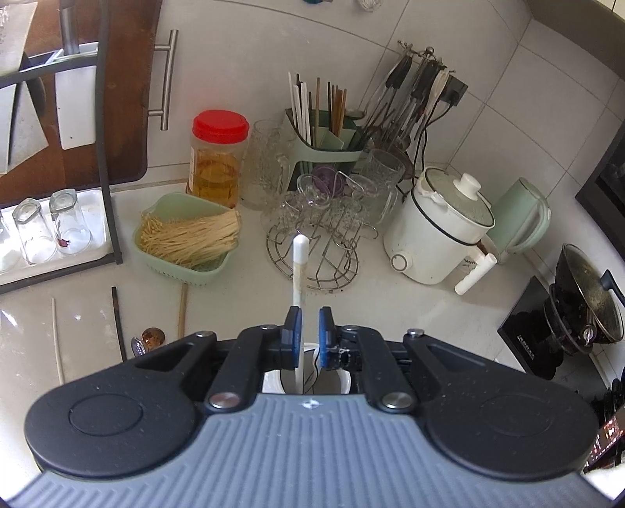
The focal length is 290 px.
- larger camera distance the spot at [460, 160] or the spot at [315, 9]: the spot at [460, 160]
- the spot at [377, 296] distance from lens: 0.51 metres
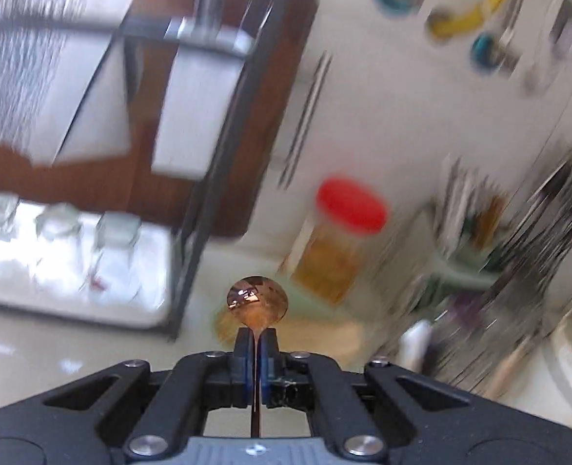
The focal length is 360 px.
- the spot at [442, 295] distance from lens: 0.49 metres
